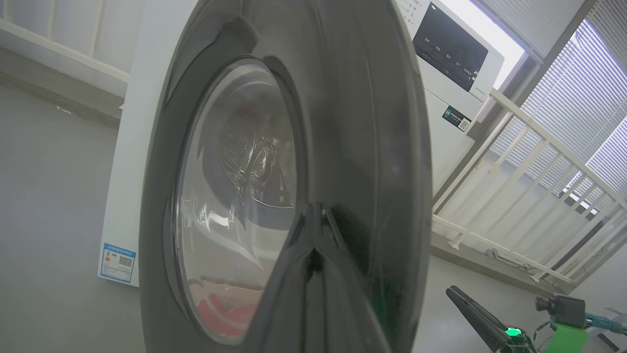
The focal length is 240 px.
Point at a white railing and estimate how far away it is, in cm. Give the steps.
Location: (515, 217)
Edge pixels: (483, 249), (567, 147)
Size in the image = √((567 - 483)² + (249 - 147)²) = 132 px
Real size ≈ 91.6 cm
Distance from the camera = focal length · real size / size in the image = 240 · 91.6 / 132 = 166.5 cm
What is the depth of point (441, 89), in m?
0.46
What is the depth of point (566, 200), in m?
1.75
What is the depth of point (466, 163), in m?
1.57
